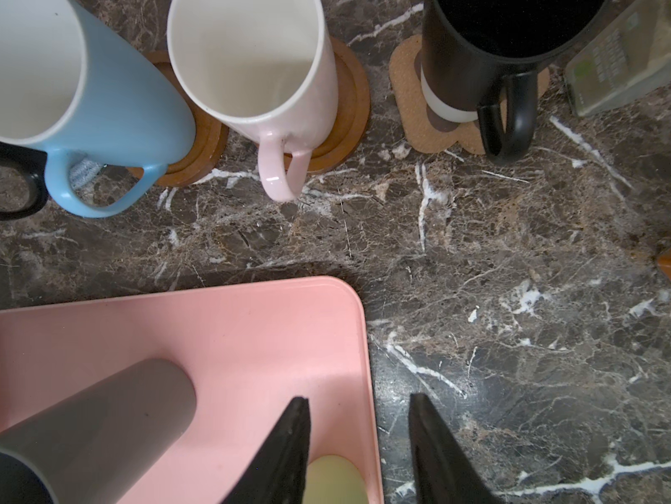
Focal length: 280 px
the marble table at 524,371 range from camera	230 millimetres
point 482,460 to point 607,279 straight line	181 millimetres
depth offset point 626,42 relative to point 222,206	-117 millimetres
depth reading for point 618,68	164 millimetres
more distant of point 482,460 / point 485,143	point 482,460
